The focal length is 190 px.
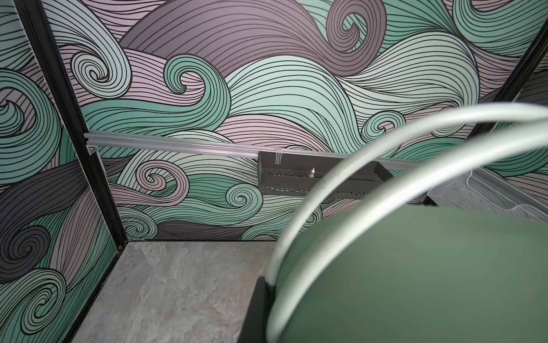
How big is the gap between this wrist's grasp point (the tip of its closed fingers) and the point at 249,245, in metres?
0.72

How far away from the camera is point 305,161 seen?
0.61 metres

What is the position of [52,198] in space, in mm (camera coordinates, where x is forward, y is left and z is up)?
(471, 536, -51)

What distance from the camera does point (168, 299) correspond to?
1.926ft

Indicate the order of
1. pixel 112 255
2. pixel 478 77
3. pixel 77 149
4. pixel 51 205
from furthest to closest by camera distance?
pixel 112 255, pixel 478 77, pixel 77 149, pixel 51 205

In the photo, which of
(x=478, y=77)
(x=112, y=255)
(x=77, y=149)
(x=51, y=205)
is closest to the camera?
(x=51, y=205)

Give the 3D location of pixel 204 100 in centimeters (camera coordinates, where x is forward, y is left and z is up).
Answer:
(52.9, 17.9, 19.4)

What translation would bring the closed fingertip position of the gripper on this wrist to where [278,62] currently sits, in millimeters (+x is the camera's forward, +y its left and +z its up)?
(406, -24, 327)

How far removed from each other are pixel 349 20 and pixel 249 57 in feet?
0.85

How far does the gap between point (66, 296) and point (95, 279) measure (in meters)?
0.10

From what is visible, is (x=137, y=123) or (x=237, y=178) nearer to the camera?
(x=137, y=123)

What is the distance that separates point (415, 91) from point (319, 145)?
1.017 ft

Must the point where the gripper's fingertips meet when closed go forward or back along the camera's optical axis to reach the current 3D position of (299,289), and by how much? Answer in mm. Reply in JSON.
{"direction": "back", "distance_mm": 30}

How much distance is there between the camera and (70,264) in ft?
1.75

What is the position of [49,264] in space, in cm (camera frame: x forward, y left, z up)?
(47.2, 54.4, -20.3)

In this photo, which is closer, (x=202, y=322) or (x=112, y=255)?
(x=202, y=322)

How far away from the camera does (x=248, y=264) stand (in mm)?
715

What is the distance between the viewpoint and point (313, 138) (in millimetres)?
621

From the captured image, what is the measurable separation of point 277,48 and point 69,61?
0.49 metres

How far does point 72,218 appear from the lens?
0.53 meters

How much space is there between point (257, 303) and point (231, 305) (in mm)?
630

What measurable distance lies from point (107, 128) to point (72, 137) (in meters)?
0.08

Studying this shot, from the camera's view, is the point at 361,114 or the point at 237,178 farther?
the point at 237,178

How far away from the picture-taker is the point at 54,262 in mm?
486

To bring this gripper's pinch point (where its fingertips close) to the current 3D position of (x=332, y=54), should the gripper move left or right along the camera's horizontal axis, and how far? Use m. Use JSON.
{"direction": "right", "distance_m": 0.163}

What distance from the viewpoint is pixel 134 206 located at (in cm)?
68.6

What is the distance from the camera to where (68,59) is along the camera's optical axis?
17.72 inches
